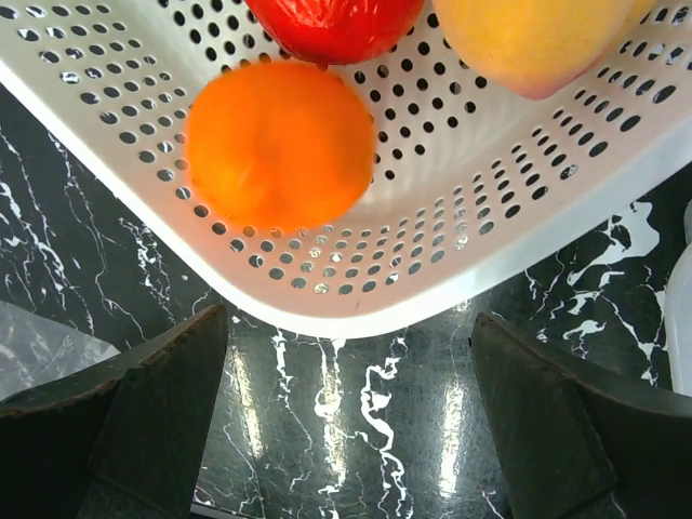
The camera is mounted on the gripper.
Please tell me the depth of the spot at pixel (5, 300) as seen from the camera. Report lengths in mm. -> The depth is 387 millimetres.
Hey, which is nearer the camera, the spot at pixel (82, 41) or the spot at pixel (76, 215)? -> Closer: the spot at pixel (82, 41)
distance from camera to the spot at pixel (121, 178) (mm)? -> Around 181 millimetres.
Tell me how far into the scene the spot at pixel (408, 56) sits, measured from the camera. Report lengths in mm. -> That's 202 millimetres.
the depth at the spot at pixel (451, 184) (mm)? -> About 215 millimetres from the camera.
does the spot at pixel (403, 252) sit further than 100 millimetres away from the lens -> Yes
